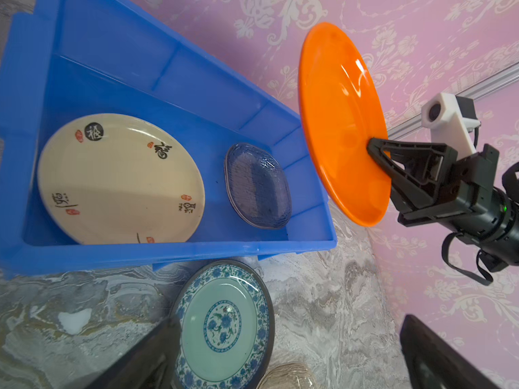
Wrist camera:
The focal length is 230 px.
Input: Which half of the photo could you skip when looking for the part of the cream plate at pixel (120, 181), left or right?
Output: Right.
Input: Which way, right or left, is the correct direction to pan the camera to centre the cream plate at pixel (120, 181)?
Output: Left.
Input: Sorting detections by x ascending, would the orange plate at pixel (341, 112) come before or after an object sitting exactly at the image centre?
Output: After.
